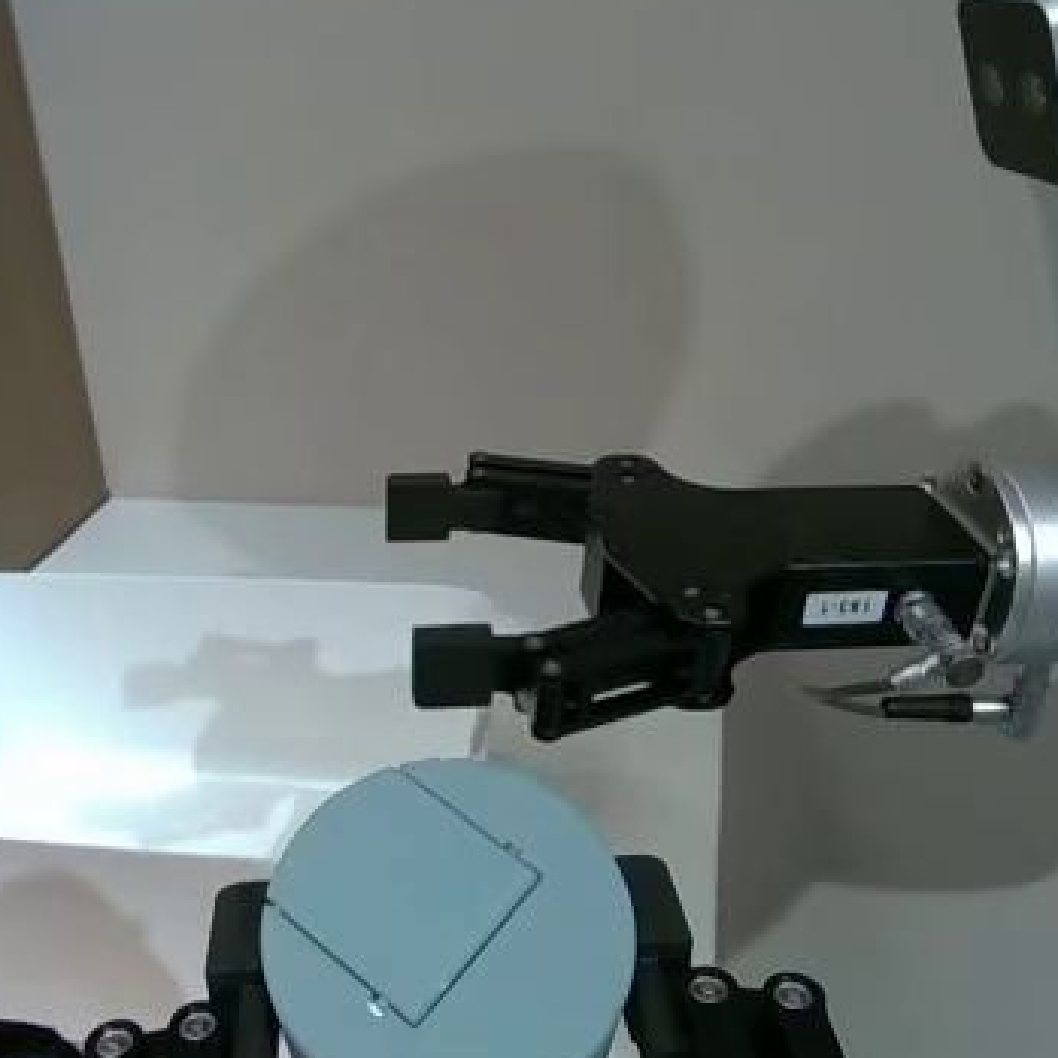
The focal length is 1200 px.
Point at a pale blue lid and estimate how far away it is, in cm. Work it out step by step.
Position in the image: (447, 923)
Edge pixels: (265, 962), (632, 962)
Size in pixels = 632 − 265 = 367 px
Physical size ≈ 5.0 cm
Distance from the camera = focal length × physical size ÷ size in pixels = 1200 × 5.0 ÷ 367 = 16.3 cm
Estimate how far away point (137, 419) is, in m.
0.917
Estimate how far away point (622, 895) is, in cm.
16.5
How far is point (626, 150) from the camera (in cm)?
73.9
